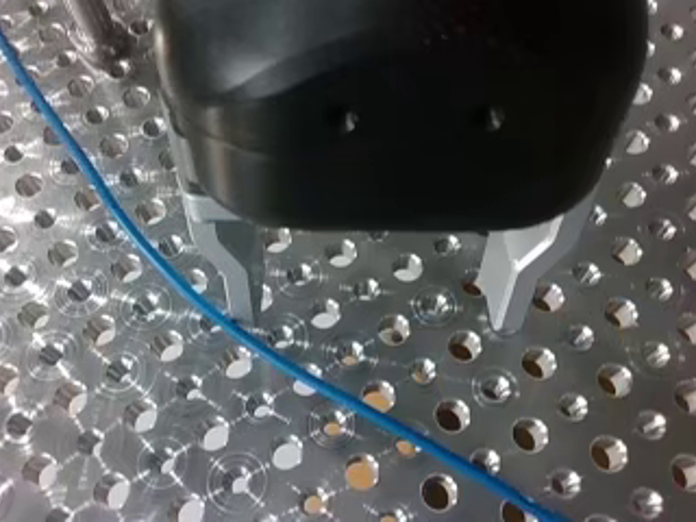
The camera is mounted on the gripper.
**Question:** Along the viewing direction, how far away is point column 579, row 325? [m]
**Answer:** 0.187

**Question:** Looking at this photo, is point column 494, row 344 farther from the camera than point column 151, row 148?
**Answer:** No.

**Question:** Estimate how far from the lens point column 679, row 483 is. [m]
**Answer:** 0.171

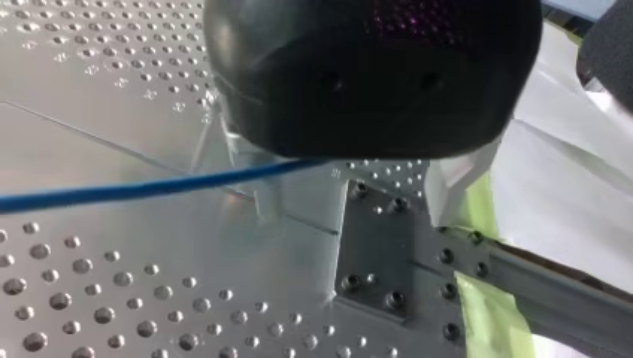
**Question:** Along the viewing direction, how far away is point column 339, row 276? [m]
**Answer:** 0.271

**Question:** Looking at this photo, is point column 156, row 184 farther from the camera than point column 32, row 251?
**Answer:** Yes.

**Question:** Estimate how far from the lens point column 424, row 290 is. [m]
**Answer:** 0.298

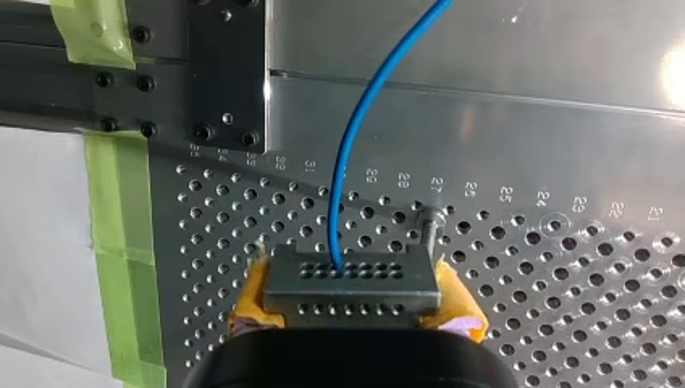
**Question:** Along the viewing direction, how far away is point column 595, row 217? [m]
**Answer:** 0.278

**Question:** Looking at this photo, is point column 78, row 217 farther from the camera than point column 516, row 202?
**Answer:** Yes.

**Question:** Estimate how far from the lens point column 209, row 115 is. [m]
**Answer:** 0.307

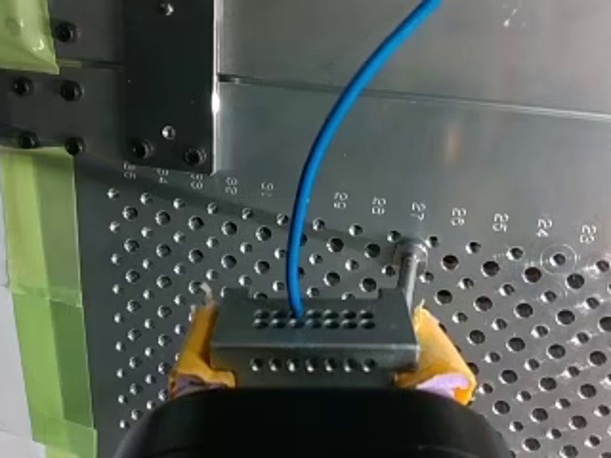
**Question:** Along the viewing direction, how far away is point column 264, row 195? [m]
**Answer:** 0.308

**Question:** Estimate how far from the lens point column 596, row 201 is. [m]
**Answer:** 0.270

